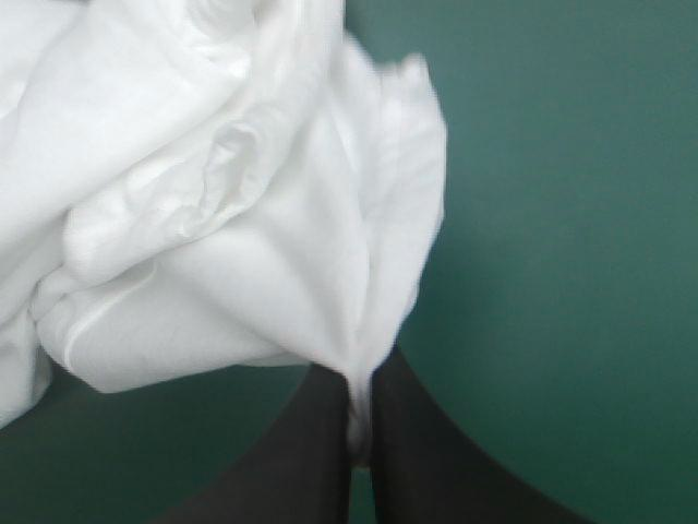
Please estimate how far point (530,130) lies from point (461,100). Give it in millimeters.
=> Roughly 31 mm.
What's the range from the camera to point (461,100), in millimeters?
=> Its depth is about 228 mm.
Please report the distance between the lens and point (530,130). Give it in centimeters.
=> Maybe 22.8 cm.
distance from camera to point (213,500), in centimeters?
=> About 6.4 cm.
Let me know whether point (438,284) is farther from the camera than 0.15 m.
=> Yep
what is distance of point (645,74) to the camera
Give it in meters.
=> About 0.218 m from the camera.
